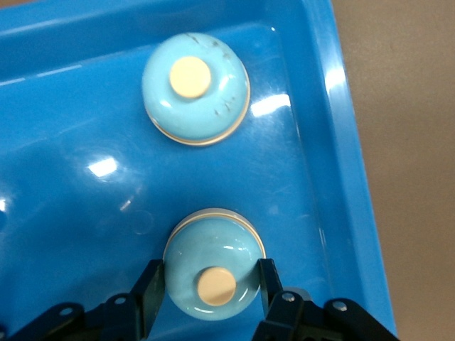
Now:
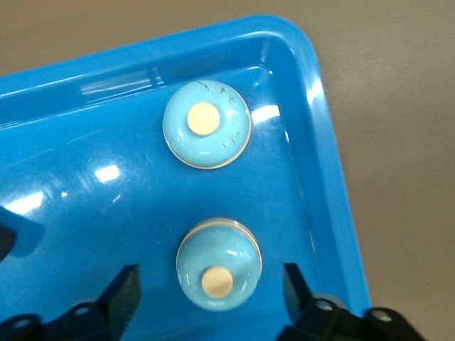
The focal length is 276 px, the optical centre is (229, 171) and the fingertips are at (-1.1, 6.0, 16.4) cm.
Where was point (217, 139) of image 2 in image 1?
[208, 105]
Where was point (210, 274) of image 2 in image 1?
[208, 277]
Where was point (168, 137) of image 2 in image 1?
[146, 102]
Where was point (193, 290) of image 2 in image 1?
[185, 297]
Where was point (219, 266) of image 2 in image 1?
[219, 268]
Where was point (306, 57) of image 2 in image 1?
[319, 10]
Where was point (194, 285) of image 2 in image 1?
[187, 291]
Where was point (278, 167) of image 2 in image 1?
[285, 153]
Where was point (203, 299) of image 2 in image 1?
[198, 307]
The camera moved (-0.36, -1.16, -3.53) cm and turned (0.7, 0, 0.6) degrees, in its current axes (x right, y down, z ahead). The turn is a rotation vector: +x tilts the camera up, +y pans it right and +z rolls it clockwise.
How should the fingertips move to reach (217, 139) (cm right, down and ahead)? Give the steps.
Match in image 1: (208, 105)
Lens distortion: small
Corrected for the turn = (208, 105) rotated by (-0.7, 0, -0.6) degrees = (207, 109)
Shift in y = 109 - 139 = -30 px
Pixels from centre = 109 - 171 = -62 px
Depth = (focal length * move down - pixels from centre * move ahead) / shift = (276 * (-1.16) - (-62) * (-3.53)) / (-30) = (-320.16 - 218.86) / (-30) = -539.02 / (-30) = 18.0 cm
Right of the camera = (x - centre x) * depth / focal length = (217 - 229) * 18.0 / 276 = -0.8 cm
Down from the camera = (y - centre y) * depth / focal length = (139 - 171) * 18.0 / 276 = -2.1 cm
From the fingertips = (right, down, depth) - fingertips = (-0.8, -2.1, 18.0) - (-1.1, 6.0, 16.4) = (0.3, -8.1, 1.6) cm
Between the fingers? no
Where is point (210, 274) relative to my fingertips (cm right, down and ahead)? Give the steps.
Match in image 1: (208, 277)
Lens distortion: small
Corrected for the turn = (208, 277) rotated by (-0.7, 0, -0.6) degrees = (209, 281)
Shift in y = 281 - 274 = 7 px, too small to triangulate
Estimated depth ≈ 17.9 cm
Right of the camera = (x - centre x) * depth / focal length = (210 - 229) * 17.9 / 276 = -1.2 cm
Down from the camera = (y - centre y) * depth / focal length = (274 - 171) * 17.9 / 276 = 6.7 cm
From the fingertips = (right, down, depth) - fingertips = (-1.2, 6.7, 17.9) - (-1.1, 6.0, 16.4) = (-0.1, 0.7, 1.5) cm
Between the fingers? maybe
